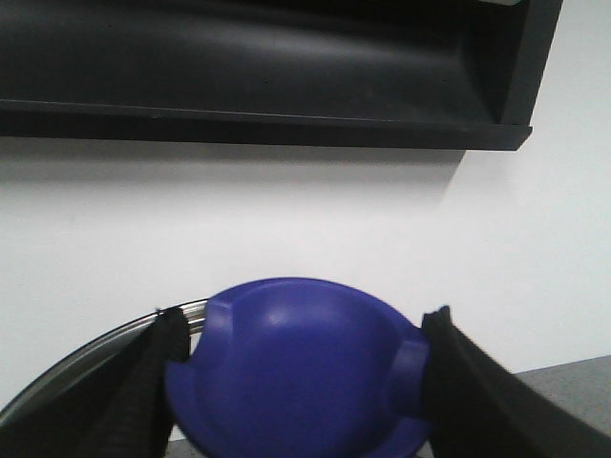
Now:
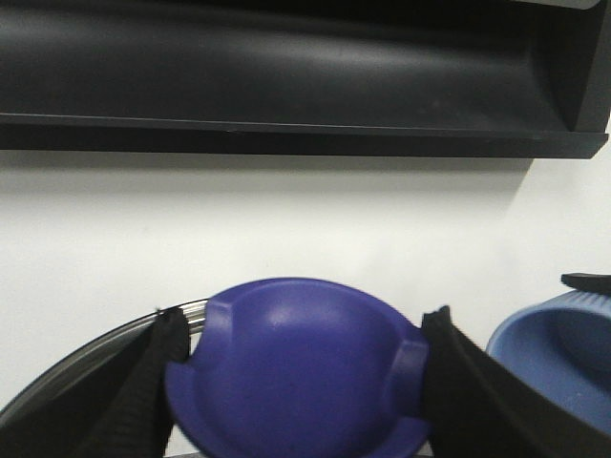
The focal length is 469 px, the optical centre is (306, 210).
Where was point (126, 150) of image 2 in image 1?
[41, 136]
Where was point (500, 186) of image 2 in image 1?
[434, 177]
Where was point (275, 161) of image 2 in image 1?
[209, 151]
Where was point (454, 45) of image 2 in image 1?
[387, 36]
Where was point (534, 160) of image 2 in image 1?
[466, 152]
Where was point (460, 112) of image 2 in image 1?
[393, 102]
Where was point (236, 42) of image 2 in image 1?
[163, 25]
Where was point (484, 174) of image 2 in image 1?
[419, 165]
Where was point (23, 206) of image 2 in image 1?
out of view
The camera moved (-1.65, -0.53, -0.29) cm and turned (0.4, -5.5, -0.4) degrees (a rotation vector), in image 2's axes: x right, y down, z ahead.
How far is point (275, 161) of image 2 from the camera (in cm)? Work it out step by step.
In image 1: (209, 151)
Lens distortion: small
Corrected for the turn = (209, 151) rotated by (-0.4, 5.5, 0.4) degrees = (256, 155)
Parallax in x = 256 − 275 = -19 px
Pixels from centre = 256 − 306 = -50 px
Depth = (focal length × move right − pixels from centre × move ahead) / parallax = (469 × (-1.65) − (-50) × (-0.29)) / (-19) = (-773.85 − 14.5) / (-19) = -788.35 / (-19) = 41.5 cm
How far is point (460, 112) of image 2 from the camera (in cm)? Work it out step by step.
In image 1: (393, 102)
Lens distortion: small
Corrected for the turn = (393, 102) rotated by (-0.4, 5.5, 0.4) degrees = (441, 104)
Parallax in x = 441 − 460 = -19 px
Pixels from centre = 441 − 306 = 135 px
Depth = (focal length × move right − pixels from centre × move ahead) / parallax = (469 × (-1.65) − 135 × (-0.29)) / (-19) = (-773.85 − (-39.15)) / (-19) = -734.7 / (-19) = 38.7 cm
